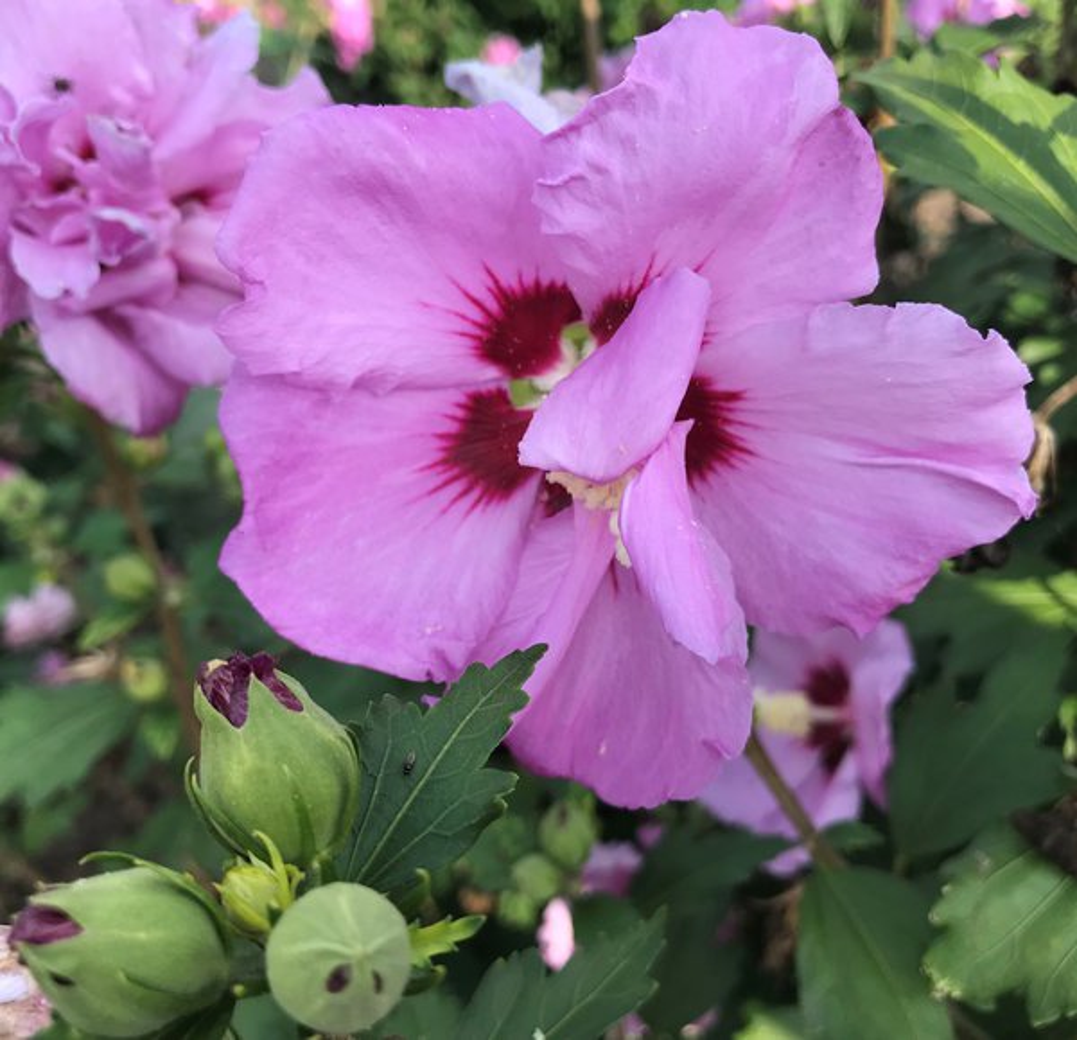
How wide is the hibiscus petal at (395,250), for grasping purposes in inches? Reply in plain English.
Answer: The hibiscus petal at (395,250) is approximately 1.4 inches in width.
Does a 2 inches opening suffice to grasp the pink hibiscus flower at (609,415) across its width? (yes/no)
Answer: no
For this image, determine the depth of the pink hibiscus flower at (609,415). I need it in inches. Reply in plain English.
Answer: The estimated depth of the pink hibiscus flower at (609,415) from the camera is 8.2 inches.
